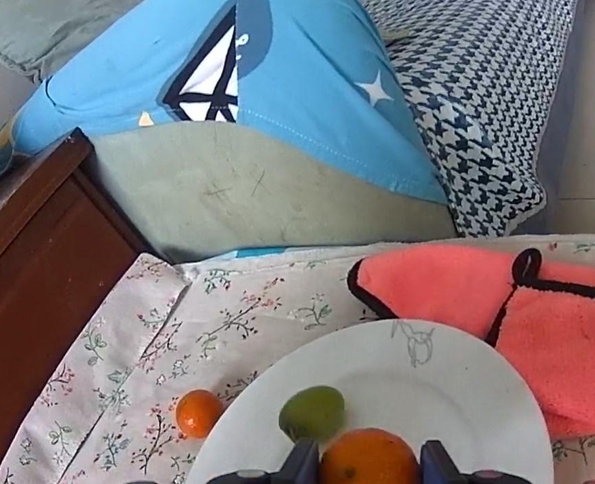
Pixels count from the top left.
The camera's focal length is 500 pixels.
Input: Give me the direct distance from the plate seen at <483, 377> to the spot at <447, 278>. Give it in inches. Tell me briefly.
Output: Close to 2.9 inches.
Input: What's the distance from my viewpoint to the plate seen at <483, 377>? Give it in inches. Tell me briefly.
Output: Around 8.6 inches.
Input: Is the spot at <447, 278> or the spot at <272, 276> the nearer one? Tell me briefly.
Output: Should be the spot at <447, 278>.
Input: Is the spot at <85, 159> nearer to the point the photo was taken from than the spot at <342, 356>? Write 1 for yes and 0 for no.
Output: 0
